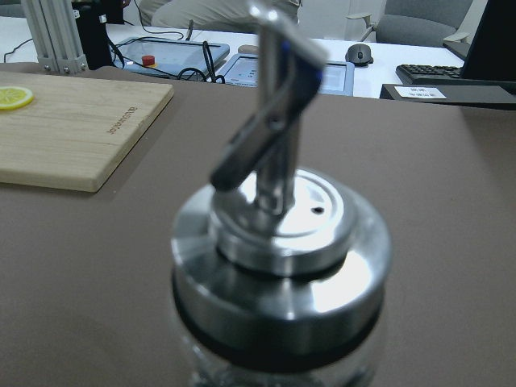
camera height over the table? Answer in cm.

It's 22 cm up.

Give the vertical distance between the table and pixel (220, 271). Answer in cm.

Its height is 10 cm.

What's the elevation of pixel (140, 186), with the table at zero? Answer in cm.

It's 0 cm up.

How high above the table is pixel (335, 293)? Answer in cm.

Its height is 10 cm.

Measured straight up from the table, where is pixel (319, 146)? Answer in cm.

It's 0 cm up.

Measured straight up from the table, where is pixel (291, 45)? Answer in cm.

It's 19 cm up.

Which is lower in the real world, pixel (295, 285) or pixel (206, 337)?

It's pixel (206, 337).

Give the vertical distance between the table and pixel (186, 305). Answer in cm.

Its height is 9 cm.

